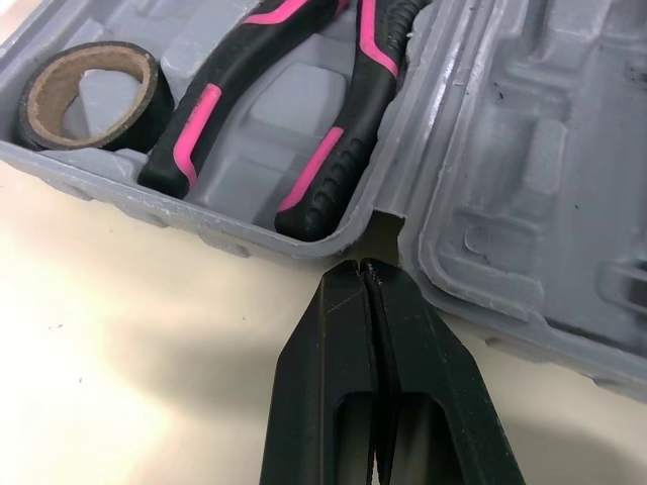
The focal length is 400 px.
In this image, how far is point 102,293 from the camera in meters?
0.108

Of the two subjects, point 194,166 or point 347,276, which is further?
point 194,166

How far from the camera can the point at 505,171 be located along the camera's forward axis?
101 millimetres

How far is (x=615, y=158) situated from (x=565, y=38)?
0.040m

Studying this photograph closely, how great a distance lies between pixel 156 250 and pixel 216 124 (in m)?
0.039

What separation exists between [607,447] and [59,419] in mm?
128

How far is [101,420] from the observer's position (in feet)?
0.317

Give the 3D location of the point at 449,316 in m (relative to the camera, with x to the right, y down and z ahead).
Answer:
(0.027, 0.016, 0.085)

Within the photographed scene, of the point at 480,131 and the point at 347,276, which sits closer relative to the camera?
the point at 347,276

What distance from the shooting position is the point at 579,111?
0.363 feet

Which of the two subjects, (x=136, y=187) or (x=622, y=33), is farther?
(x=622, y=33)

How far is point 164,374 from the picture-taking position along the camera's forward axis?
100 mm

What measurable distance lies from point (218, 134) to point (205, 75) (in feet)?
0.054

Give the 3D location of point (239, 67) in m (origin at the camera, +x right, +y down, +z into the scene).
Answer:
(-0.024, -0.050, 0.112)

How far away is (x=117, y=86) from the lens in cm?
11.8

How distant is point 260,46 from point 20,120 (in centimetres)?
7.0

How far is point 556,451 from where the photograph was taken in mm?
84

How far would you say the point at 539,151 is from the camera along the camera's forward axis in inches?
4.08

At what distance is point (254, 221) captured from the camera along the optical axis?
10.2 centimetres

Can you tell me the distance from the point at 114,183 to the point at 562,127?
0.120 meters

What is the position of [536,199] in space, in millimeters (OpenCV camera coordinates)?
(53, -11, 98)
